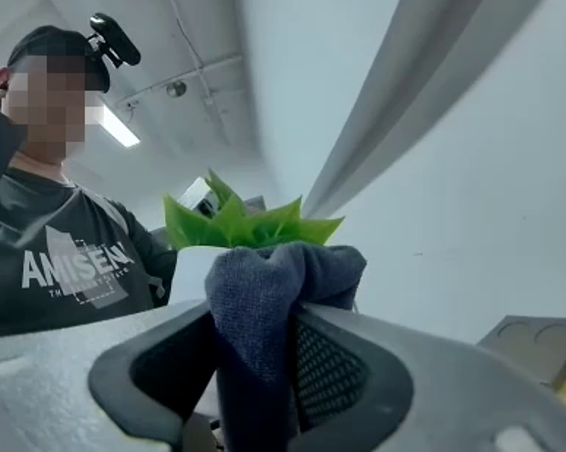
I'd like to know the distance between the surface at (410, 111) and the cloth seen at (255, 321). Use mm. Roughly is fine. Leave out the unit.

720

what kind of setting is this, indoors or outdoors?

indoors, white-walled room

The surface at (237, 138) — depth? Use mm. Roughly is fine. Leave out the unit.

3113

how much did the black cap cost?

can't tell from the photo

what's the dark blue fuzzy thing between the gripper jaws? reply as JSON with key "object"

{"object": "cloth"}

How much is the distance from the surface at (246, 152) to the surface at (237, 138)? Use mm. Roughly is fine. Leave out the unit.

263

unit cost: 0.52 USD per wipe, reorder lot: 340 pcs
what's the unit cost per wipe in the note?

The unit cost is 0.52 USD per wipe.

